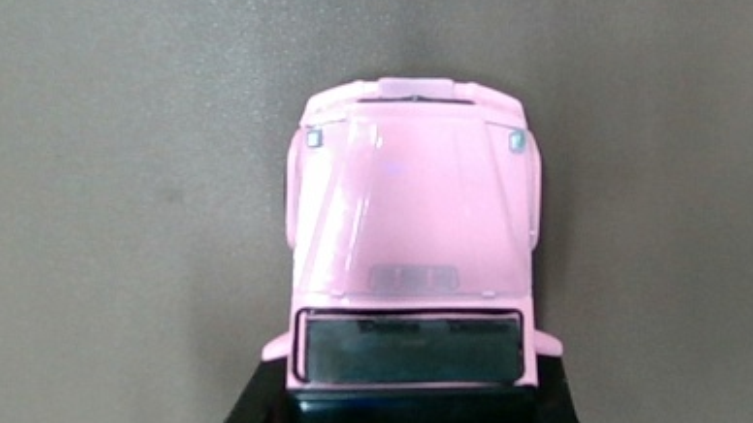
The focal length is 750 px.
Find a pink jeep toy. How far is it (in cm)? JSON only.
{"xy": [414, 175], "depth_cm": 13.9}
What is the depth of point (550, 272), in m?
0.173
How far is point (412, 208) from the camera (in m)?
0.138
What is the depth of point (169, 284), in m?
0.171
